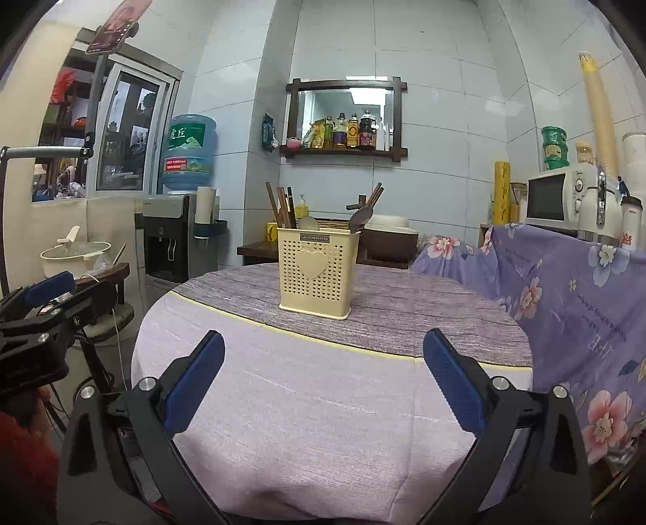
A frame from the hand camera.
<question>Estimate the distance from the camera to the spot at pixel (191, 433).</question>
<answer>0.16 m</answer>
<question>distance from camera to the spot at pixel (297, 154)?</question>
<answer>1.46 m</answer>
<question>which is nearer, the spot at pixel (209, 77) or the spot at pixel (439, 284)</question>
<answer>the spot at pixel (439, 284)</answer>
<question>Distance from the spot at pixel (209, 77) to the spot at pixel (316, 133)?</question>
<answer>0.79 m</answer>
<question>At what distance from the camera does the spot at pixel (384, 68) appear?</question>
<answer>1.22 m</answer>
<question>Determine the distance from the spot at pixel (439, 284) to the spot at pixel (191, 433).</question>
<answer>0.66 m</answer>
